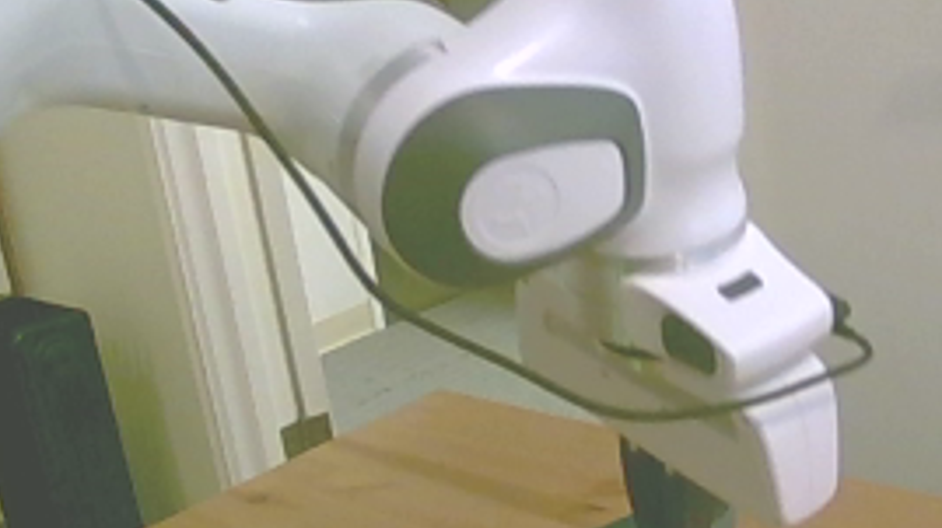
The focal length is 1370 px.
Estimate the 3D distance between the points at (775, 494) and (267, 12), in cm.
30.1
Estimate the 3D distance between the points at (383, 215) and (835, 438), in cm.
22.5
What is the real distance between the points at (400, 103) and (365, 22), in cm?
8.2
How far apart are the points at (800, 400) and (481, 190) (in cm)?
17.3
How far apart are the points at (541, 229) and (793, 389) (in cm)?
13.7
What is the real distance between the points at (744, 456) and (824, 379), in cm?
5.0
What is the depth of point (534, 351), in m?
0.724
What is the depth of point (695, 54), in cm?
55.6
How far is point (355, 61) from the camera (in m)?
0.569
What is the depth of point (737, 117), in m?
0.586
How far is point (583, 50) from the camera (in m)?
0.538
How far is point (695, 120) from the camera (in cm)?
56.7
